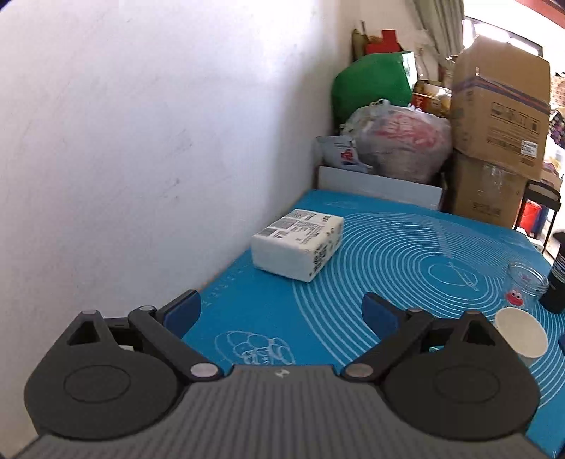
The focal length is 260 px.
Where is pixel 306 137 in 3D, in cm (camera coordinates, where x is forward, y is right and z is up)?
(61.9, 5.4, 22.4)

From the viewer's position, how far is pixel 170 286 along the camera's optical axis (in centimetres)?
25.6

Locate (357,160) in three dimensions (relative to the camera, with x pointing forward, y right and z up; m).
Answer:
(0.643, 0.186, 0.176)

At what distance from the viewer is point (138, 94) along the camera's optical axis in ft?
0.559

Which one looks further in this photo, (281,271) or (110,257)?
(281,271)

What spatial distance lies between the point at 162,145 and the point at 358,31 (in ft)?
4.553

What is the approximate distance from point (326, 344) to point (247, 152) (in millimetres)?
273

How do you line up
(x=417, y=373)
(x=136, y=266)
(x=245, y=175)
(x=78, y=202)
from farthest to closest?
1. (x=245, y=175)
2. (x=136, y=266)
3. (x=78, y=202)
4. (x=417, y=373)

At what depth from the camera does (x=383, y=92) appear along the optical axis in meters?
0.700

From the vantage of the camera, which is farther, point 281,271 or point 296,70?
point 296,70

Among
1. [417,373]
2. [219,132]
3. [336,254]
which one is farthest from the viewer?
[336,254]

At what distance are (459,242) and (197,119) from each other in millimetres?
528

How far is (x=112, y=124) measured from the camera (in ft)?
0.512

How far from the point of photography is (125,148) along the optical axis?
175mm

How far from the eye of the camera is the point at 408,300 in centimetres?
30.9

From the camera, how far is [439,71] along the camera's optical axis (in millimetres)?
1320

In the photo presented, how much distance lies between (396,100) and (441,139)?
0.184 meters

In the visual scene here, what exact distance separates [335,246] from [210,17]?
1.179 ft

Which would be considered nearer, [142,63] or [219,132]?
[142,63]

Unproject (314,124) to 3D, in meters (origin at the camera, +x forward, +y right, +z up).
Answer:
(0.659, 0.078, 0.277)

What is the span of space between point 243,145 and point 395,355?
33.4cm

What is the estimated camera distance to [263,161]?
16.60 inches

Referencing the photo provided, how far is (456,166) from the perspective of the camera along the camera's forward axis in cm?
67.2
